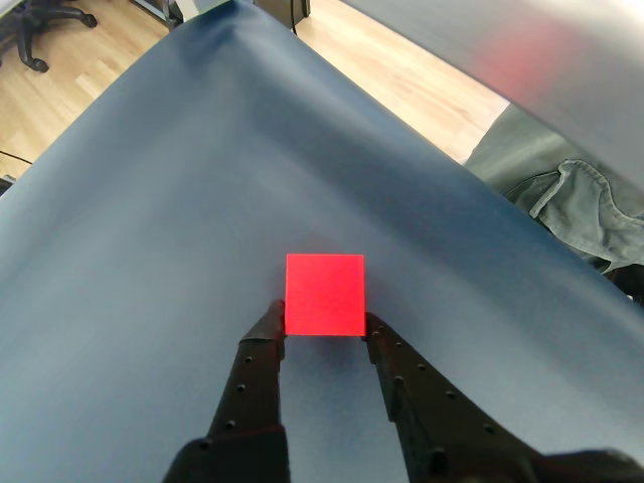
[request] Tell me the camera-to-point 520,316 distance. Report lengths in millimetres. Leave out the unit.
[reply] 143
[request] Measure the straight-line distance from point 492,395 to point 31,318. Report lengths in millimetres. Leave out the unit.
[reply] 285
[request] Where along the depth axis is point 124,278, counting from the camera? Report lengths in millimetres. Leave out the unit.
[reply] 160
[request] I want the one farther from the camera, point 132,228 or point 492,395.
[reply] point 132,228
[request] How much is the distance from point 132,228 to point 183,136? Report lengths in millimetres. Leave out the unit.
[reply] 73
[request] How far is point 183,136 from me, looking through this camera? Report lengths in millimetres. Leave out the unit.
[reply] 177
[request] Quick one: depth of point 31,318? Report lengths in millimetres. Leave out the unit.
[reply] 158
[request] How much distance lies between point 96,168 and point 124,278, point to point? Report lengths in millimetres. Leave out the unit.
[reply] 84
